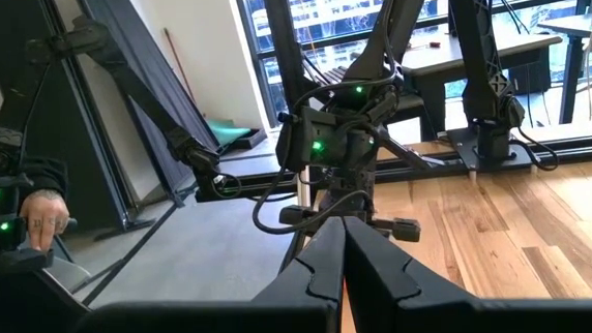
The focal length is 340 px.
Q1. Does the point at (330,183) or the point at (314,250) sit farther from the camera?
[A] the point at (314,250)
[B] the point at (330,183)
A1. [B] the point at (330,183)

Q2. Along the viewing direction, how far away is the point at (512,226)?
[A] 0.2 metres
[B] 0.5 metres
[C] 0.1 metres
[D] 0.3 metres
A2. [B] 0.5 metres

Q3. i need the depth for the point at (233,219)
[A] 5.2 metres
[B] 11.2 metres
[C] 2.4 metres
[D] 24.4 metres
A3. [C] 2.4 metres

